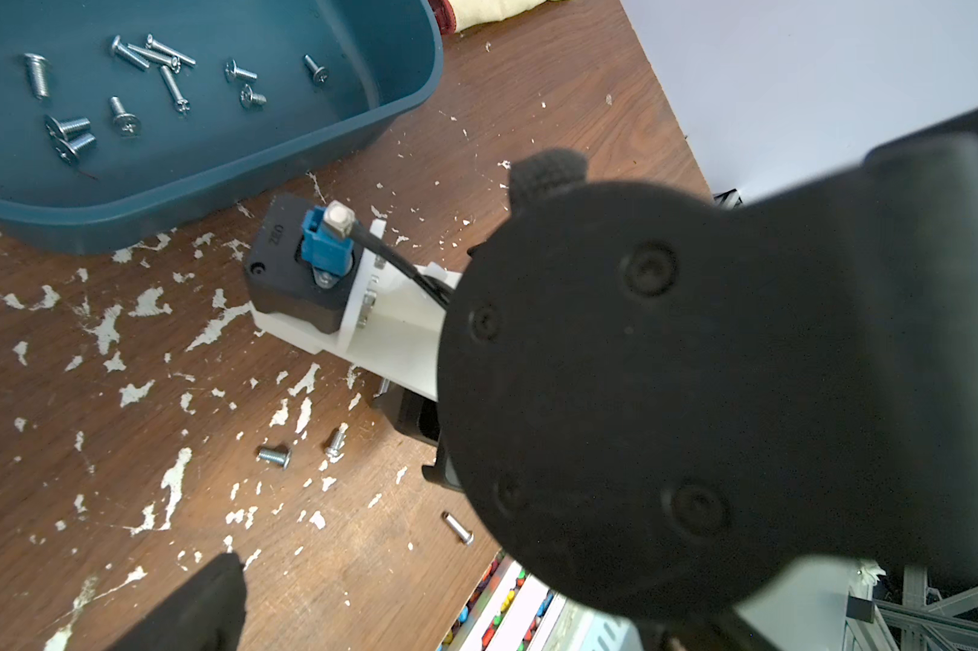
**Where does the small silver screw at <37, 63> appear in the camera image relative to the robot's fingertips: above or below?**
above

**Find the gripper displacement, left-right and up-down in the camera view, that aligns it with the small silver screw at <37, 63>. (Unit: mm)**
181 to the left, 111 up

